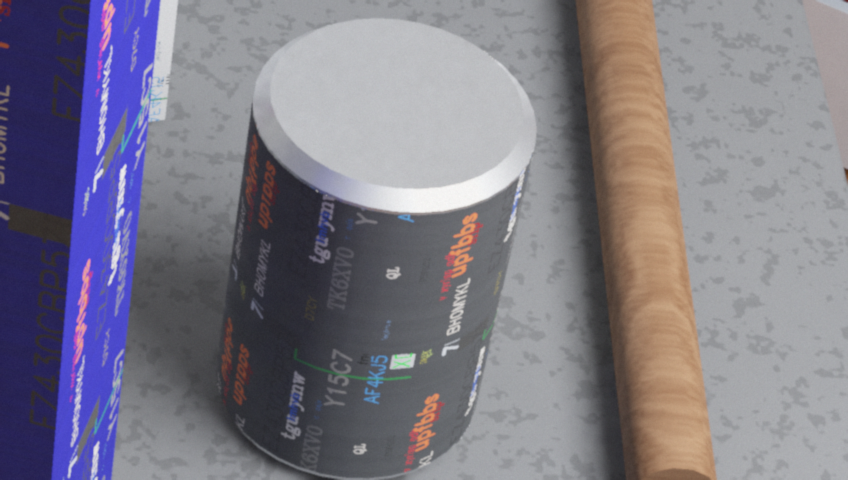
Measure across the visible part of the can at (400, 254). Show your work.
True span ≈ 7.2 cm
Edge pixels: (235, 227), (505, 272)
Span in pixels = sqrt((505 - 235)^2 + (272 - 227)^2) = 274 px
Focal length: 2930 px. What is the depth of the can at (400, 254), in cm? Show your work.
Distance from the camera = focal length * true span / span in pixels = 2930 * 7.2 / 274 = 77.0 cm
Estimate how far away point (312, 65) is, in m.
0.760
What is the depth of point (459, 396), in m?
0.797
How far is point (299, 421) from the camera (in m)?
0.789
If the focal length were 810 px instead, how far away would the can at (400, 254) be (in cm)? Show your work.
Distance from the camera = focal length * true span / span in pixels = 810 * 7.2 / 274 = 21.3 cm
